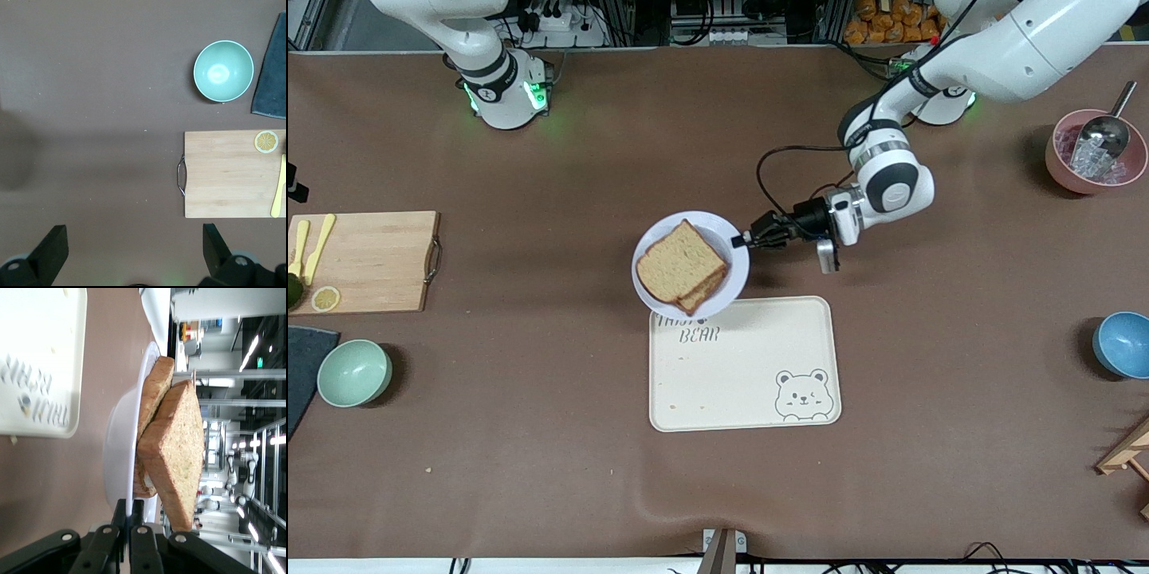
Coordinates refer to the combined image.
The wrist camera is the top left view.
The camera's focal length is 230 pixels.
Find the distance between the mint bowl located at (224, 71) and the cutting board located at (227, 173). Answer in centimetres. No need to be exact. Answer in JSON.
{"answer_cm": 26}
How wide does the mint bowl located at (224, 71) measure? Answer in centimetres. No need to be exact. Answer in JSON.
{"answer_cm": 14}
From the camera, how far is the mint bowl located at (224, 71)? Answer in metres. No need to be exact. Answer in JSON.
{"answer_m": 0.56}
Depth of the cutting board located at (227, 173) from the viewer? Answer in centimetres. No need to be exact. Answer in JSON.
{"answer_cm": 60}
